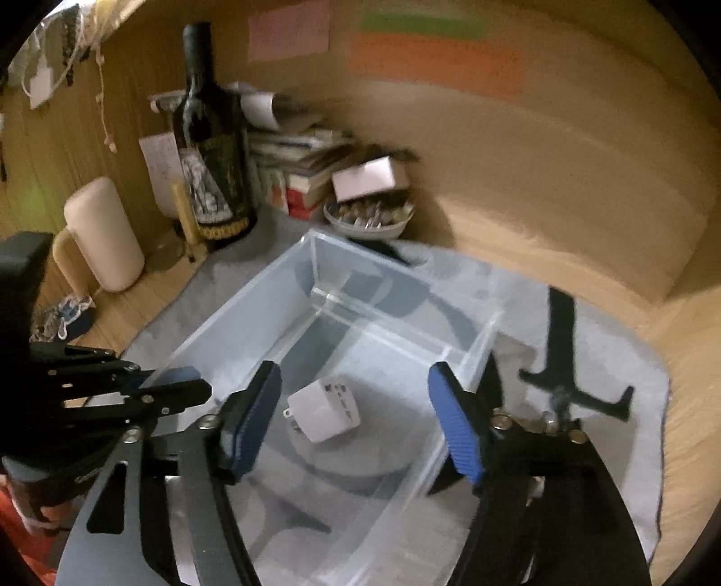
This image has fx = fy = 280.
Along the viewing direction, how far away is the spot at (x=552, y=237)? Measure in cm.

approx. 28.4 centimetres

Along the viewing direction, how far away is the spot at (x=507, y=91)? Measure in cm.

approx. 20.3 centimetres

Along the viewing direction, how far away is the spot at (x=426, y=327)? Measure in cm.

approx. 21.9 centimetres

Along the viewing direction, how far away is the spot at (x=498, y=313)? Measure in cm.

approx. 17.0 centimetres

Along the viewing direction, how far away is the spot at (x=445, y=354)? Measure in cm.

approx. 21.8 centimetres

Along the viewing direction, how far away is the spot at (x=521, y=133)? Measure in cm.

approx. 22.8 centimetres

For this image, is the spot at (x=167, y=446) less than 3.4 centimetres away from the camera? Yes or no?

no

How distant is the spot at (x=426, y=327) from the spot at (x=521, y=133)? Measure in cm.

approx. 24.5 centimetres

